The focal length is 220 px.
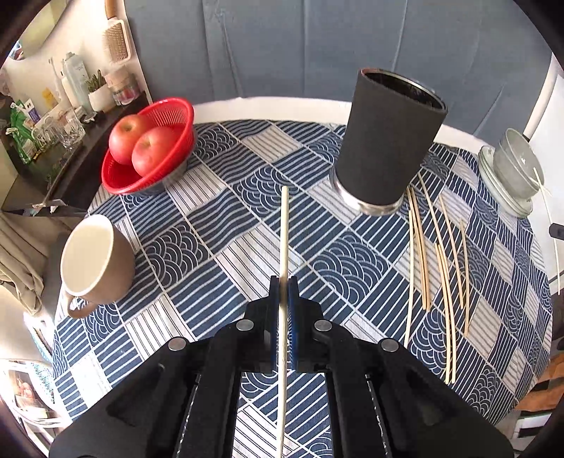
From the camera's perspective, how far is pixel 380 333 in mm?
198

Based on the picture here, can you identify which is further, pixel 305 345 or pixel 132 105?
pixel 132 105

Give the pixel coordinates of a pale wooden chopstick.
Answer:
(284, 233)

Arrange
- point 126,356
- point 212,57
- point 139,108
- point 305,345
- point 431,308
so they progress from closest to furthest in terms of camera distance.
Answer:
point 305,345 → point 126,356 → point 431,308 → point 212,57 → point 139,108

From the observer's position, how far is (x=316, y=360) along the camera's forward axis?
6.4 cm

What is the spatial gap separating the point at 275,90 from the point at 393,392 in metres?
0.529

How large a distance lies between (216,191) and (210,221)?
50 millimetres

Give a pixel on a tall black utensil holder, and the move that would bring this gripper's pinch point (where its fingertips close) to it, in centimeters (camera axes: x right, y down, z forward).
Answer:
(386, 141), offset (10.8, -12.4, 6.0)

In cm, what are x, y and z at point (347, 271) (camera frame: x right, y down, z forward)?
(7.5, 4.8, 23.5)

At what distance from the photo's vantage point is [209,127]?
14.40 inches

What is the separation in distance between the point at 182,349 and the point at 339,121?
47.1cm

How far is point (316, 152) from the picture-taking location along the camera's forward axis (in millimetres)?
340

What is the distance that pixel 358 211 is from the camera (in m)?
0.279

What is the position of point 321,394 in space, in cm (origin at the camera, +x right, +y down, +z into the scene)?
(4.0, 16.4, 16.7)

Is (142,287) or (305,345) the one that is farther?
(142,287)

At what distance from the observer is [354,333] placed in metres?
0.199

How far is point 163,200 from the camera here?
28.5cm

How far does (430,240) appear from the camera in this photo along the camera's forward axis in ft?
0.838

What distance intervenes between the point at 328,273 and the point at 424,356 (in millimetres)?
160

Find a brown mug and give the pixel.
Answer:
[93, 261]
